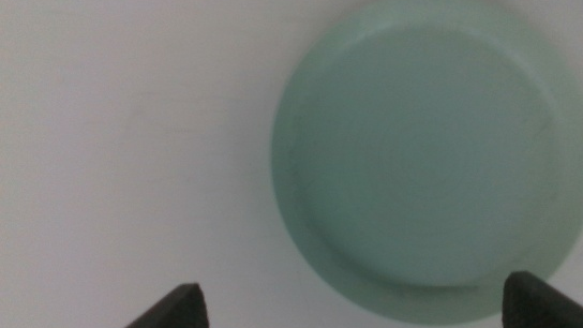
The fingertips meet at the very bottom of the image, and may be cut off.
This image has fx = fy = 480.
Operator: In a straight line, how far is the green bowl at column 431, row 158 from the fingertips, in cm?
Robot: 17.3
